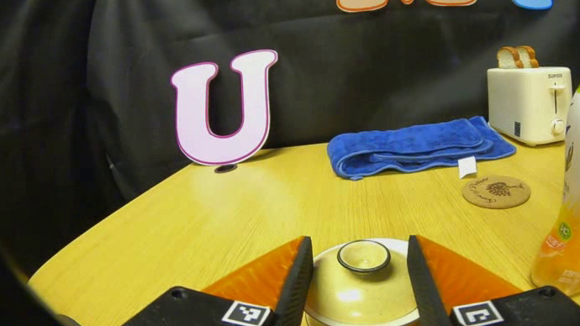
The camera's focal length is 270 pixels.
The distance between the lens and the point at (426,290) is 8.5 centimetres.
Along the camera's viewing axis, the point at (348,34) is 53.2 centimetres out.
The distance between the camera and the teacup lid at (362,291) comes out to 10.8 centimetres.
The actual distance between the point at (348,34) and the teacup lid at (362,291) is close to 58.7 centimetres.
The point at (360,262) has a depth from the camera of 11.6 centimetres.
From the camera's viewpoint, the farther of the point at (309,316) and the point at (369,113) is the point at (369,113).
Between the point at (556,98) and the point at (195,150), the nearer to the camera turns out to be the point at (556,98).
